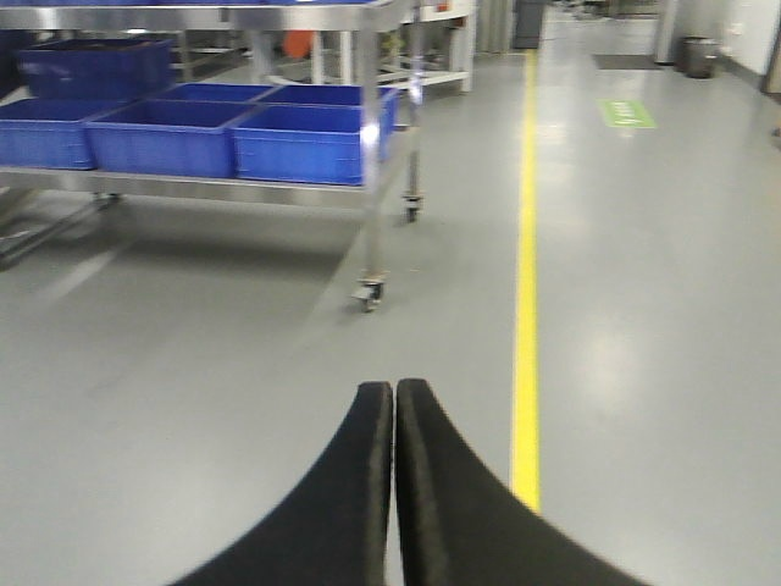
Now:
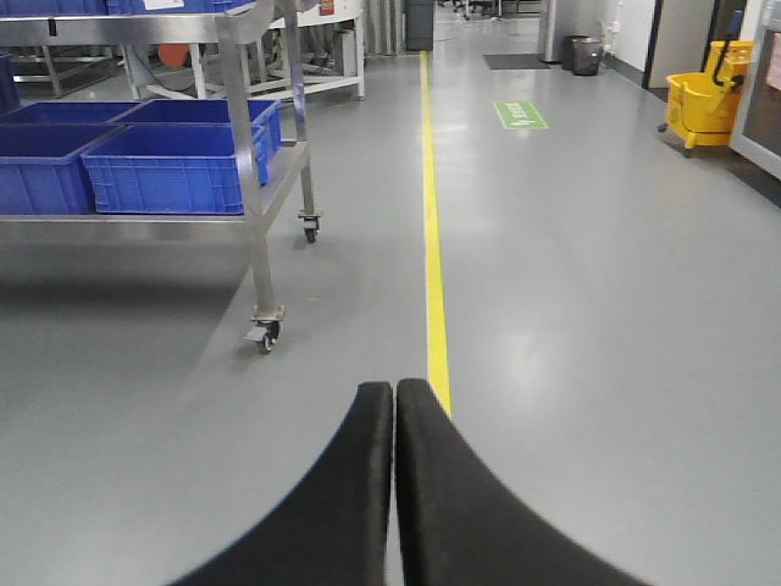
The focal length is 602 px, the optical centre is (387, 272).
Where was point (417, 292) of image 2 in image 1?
[511, 271]
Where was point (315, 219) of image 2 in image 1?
[418, 200]
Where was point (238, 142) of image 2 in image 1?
[365, 120]
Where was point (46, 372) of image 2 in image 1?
[187, 311]
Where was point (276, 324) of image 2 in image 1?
[380, 286]
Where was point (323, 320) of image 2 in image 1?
[423, 289]
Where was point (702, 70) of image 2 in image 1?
out of view
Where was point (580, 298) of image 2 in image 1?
[672, 289]
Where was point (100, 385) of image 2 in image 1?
[231, 324]
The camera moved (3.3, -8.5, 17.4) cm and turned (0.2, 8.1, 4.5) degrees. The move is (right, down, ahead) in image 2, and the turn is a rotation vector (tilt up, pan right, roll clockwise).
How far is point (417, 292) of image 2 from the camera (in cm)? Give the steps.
In image 1: (511, 271)
Lens distortion: small
Corrected for the turn = (511, 271) rotated by (-0.2, -8.1, -4.5) degrees = (424, 267)
Disparity in y = 267 - 292 = -25 px
Pixels from centre = 267 - 272 = -5 px
Depth = (focal length * move down - pixels from centre * move ahead) / disparity = (602 * (-8.5) - (-5) * 17.4) / (-25) = (-5117 - (-87)) / (-25) = -5030 / (-25) = 201.2 cm
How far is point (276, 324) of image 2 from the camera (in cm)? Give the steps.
In image 1: (380, 286)
Lens distortion: small
Corrected for the turn = (380, 286) rotated by (-0.2, -8.1, -4.5) degrees = (295, 292)
Disparity in y = 292 - 324 = -32 px
Pixels from centre = 292 - 272 = 20 px
Depth = (focal length * move down - pixels from centre * move ahead) / disparity = (602 * (-8.5) - 20 * 17.4) / (-32) = (-5117 - 348) / (-32) = -5465 / (-32) = 170.8 cm
